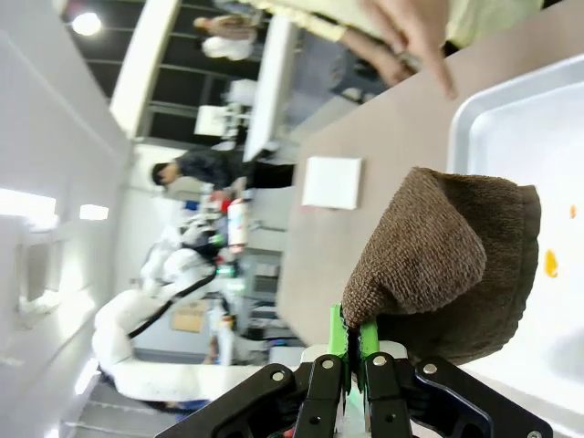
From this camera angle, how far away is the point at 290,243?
1.06 m

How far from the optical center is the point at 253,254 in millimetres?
2402

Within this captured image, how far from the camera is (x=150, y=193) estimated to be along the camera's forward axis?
5.28 metres

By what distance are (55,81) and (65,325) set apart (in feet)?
8.47

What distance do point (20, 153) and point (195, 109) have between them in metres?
4.24

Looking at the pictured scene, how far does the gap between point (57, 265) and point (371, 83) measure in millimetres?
3333

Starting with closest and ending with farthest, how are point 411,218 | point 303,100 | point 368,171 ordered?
point 411,218 → point 368,171 → point 303,100

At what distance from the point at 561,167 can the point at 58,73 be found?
3.26 metres

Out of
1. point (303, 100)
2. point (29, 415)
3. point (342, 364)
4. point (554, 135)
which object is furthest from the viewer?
point (303, 100)

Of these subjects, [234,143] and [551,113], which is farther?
[234,143]

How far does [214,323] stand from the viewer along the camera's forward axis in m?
2.98

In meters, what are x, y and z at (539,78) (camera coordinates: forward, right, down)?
(0.266, 0.282, -0.168)

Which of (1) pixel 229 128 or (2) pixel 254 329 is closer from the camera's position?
(2) pixel 254 329

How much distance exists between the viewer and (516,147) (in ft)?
1.03

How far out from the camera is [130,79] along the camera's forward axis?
5.13 m

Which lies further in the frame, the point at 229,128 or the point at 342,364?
the point at 229,128

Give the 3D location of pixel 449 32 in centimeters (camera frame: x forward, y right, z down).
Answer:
(46.1, 28.3, -34.3)

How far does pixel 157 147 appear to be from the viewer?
18.424 ft

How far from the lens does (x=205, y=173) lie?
2233mm

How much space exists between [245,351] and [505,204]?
259.0cm

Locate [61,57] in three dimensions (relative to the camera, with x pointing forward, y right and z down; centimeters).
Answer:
(214.0, -196.1, -148.8)

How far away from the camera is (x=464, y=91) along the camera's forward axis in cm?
40.5
